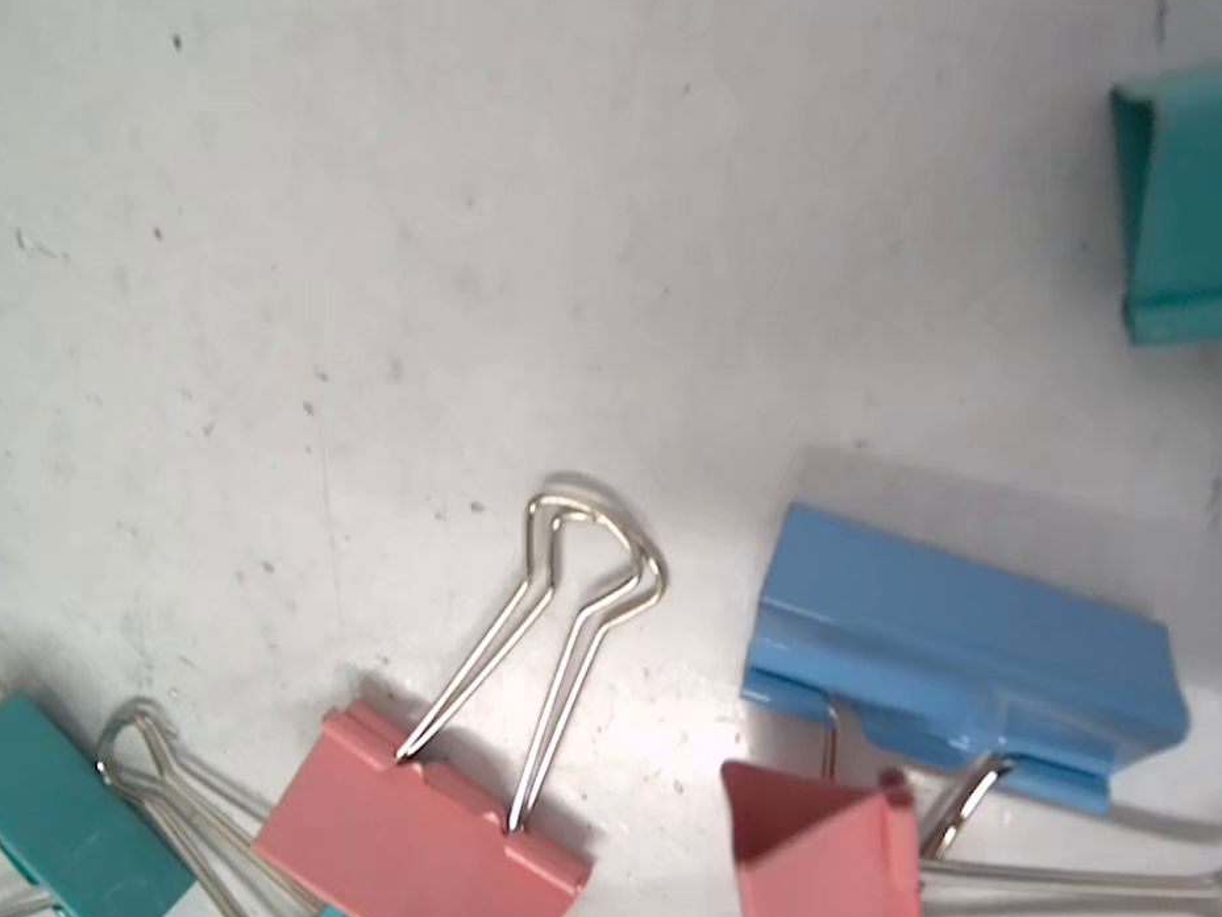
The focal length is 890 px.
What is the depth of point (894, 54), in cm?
10.4
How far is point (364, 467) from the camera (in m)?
0.140
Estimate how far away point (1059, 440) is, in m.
0.112
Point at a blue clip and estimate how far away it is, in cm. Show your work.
Location: (975, 662)
Endpoints: (760, 601), (1183, 740)
Apparent size = √((1183 − 760)² + (740 − 601)²) = 445 px
Physical size ≈ 5.4 cm
Depth = focal length × physical size / apparent size = 890 × 5.4 / 445 = 10.8 cm
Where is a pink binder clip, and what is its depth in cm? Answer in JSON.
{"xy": [429, 859], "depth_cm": 14.6}
